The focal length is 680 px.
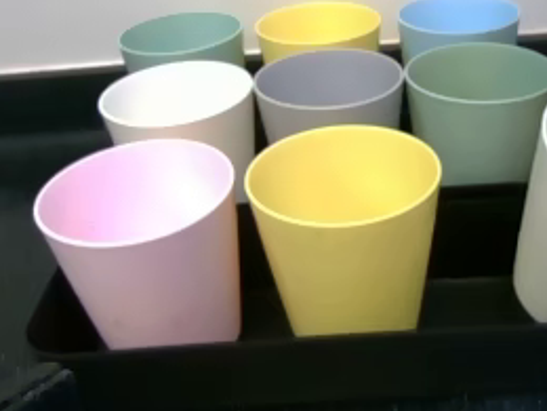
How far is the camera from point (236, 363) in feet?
0.857

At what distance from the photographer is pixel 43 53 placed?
49.4cm

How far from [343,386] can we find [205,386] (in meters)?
0.054

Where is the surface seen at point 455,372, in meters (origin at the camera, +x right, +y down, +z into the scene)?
(0.070, 0.064, 0.255)

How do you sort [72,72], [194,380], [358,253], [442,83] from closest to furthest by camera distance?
[358,253] < [194,380] < [442,83] < [72,72]

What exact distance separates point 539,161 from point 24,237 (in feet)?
0.975

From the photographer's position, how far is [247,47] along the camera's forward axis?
47.7cm

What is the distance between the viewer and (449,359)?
250mm

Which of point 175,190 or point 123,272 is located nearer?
point 123,272

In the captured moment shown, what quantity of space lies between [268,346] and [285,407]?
0.039 metres

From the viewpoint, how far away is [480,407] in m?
0.263

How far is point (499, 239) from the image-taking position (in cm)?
31.2

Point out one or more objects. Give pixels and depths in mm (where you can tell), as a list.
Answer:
- pink cup (135, 239)
- blue cup (461, 22)
- grey cup (331, 89)
- yellow cup (343, 218)
- white cup (177, 106)
- black tray (343, 363): 257 mm

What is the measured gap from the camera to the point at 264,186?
27.3 cm

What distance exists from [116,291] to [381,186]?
0.114 metres

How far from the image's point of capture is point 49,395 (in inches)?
3.70

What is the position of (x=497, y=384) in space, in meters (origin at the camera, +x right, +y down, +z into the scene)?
(0.089, 0.071, 0.259)

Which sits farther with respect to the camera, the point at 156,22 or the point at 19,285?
the point at 156,22
